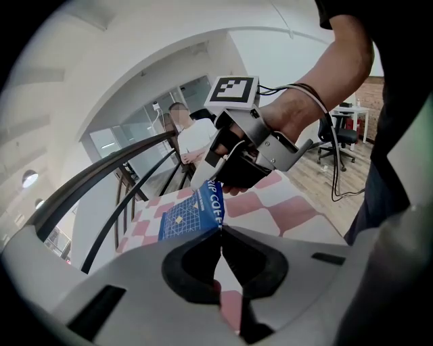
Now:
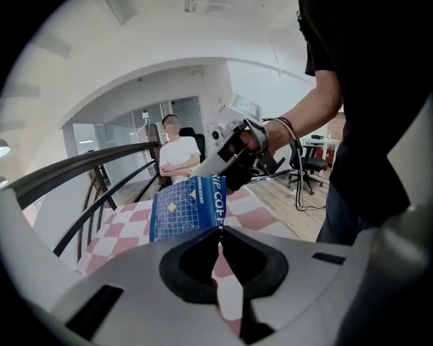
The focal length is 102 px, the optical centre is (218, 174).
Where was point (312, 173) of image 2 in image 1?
[343, 146]
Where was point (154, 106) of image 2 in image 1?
[164, 96]
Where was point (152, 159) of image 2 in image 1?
[172, 148]
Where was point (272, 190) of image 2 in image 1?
[301, 166]
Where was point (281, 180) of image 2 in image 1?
[310, 155]
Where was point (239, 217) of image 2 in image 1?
[270, 209]
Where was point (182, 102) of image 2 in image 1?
[191, 85]
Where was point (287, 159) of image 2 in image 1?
[315, 132]
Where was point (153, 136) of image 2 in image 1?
[169, 125]
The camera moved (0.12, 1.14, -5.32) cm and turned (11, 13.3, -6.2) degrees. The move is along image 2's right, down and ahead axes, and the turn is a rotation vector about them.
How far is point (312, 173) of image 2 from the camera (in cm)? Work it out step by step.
Same point in image 1: (343, 146)
Lens distortion: too large to triangulate
Estimated depth ≈ 133.5 cm
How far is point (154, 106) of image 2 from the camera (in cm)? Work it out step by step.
Same point in image 1: (164, 96)
Lens distortion: too large to triangulate
Estimated depth ≈ 261.4 cm
